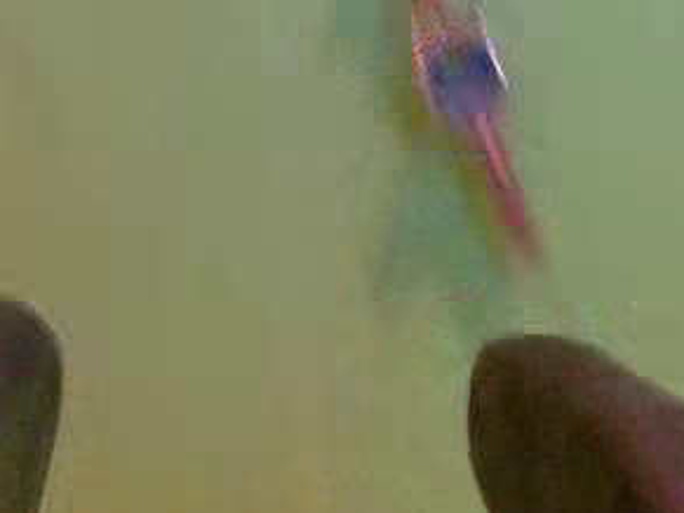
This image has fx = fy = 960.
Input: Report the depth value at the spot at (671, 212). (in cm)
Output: 19.9 centimetres
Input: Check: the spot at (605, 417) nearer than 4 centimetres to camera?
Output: no
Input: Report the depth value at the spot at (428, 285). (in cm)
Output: 20.7 centimetres
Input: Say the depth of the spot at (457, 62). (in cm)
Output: 19.5 centimetres
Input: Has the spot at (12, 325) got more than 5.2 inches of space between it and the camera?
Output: no
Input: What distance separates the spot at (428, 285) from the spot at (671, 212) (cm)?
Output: 4.9 centimetres
